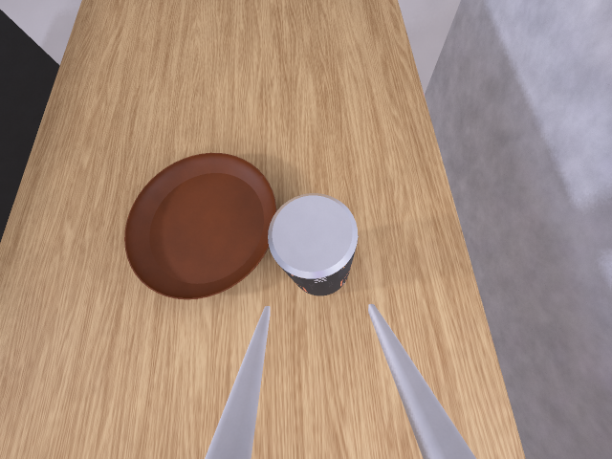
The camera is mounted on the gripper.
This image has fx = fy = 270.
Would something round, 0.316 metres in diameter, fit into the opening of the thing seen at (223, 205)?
no
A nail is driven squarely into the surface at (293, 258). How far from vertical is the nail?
roughly 0°
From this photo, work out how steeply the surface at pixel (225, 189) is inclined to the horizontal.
roughly 0°
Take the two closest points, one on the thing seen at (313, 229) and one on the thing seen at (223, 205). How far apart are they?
roughly 0.025 metres
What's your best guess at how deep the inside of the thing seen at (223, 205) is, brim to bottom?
roughly 0.017 metres
